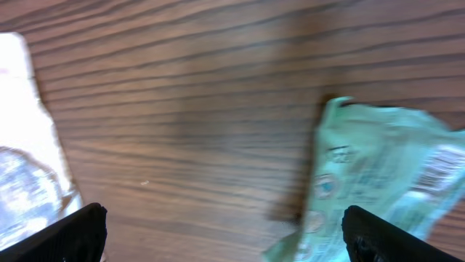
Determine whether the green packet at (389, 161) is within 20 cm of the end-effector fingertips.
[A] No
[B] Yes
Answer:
B
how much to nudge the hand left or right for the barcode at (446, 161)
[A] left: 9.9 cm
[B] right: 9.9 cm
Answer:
B
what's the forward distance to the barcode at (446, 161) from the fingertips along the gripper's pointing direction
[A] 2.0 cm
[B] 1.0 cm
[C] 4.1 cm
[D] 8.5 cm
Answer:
A
